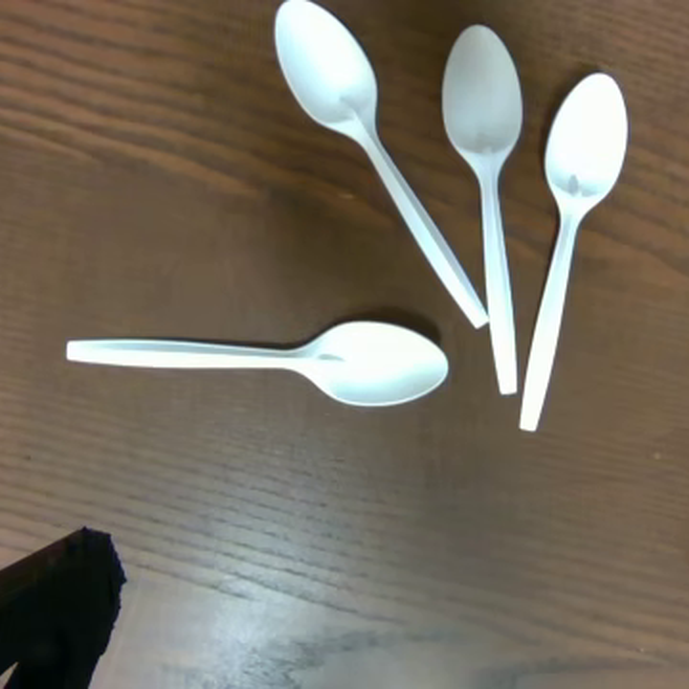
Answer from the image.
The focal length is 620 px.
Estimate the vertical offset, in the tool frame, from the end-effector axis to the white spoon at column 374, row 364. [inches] 2.3 in down
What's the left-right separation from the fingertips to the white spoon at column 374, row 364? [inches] 0.5 in to the left
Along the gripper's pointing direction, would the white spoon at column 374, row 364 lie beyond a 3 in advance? yes
